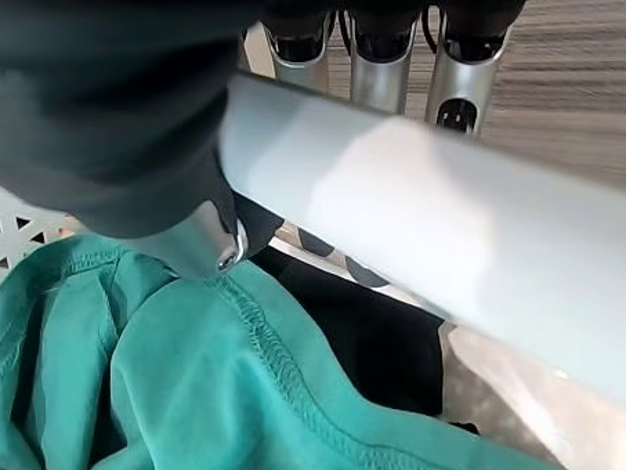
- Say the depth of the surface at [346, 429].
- 0.131 meters
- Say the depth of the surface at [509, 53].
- 0.618 meters
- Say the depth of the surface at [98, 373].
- 0.158 meters
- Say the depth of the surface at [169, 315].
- 0.155 meters
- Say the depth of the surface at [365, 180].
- 0.069 meters
